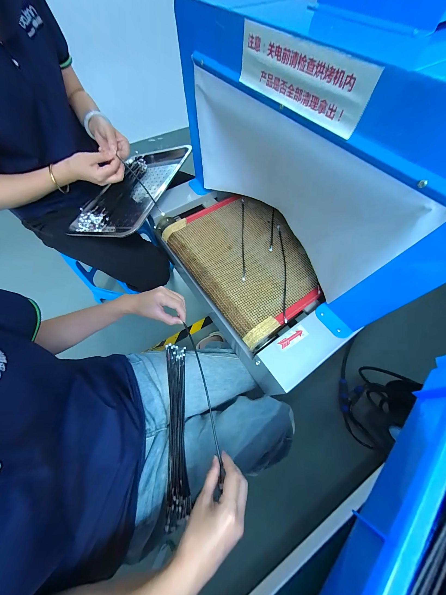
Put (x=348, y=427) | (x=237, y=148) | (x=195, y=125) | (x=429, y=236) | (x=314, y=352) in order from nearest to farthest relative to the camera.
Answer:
(x=429, y=236) → (x=314, y=352) → (x=237, y=148) → (x=195, y=125) → (x=348, y=427)

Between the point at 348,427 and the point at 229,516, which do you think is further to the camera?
the point at 348,427

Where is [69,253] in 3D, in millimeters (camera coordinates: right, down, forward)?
(-502, -144, 664)

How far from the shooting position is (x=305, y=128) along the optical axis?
0.28 meters

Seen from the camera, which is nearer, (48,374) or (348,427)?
(48,374)

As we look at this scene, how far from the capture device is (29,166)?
19.68 inches

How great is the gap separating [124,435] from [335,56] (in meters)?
0.57

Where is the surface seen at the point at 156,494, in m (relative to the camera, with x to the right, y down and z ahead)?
(-0.109, 0.325, 0.336)

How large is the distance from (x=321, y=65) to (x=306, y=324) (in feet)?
1.24

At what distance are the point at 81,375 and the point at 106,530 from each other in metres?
0.22

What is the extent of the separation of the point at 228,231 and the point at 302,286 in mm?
243

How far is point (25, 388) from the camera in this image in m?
0.25

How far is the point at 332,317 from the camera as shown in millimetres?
426

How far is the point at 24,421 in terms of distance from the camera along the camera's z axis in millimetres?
236

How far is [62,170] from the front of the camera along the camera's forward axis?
0.51 metres

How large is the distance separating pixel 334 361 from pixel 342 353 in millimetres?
51

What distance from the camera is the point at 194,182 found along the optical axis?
24.82 inches

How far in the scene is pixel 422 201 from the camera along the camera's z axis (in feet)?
0.72

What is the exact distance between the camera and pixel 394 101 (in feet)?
0.67

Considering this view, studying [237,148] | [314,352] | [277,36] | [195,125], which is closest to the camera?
[277,36]

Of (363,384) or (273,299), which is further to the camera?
(363,384)

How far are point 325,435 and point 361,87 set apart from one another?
104.2 cm

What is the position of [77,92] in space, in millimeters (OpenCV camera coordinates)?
(-446, -629, 624)
